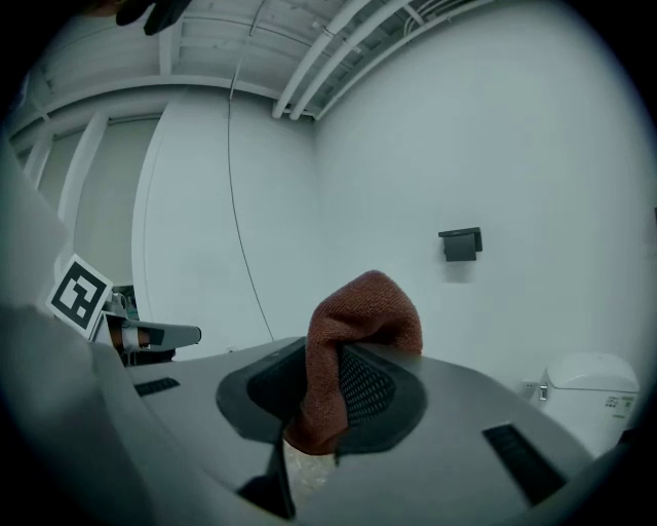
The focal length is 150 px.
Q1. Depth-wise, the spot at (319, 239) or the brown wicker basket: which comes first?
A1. not visible

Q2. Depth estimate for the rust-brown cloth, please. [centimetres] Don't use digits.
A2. nine centimetres

